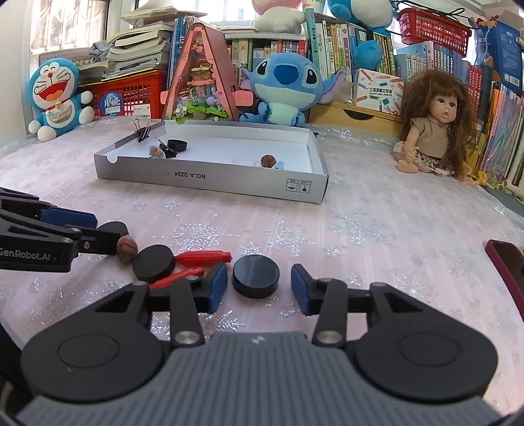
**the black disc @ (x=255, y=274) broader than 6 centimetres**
No.

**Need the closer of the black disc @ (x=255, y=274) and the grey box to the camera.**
The black disc.

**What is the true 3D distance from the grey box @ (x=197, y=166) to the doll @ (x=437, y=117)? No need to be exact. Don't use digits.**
Forty-seven centimetres.

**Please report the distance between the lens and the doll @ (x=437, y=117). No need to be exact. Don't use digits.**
Thirty-eight centimetres.

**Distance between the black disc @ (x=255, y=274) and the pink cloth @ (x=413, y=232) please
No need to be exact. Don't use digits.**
Twenty centimetres.

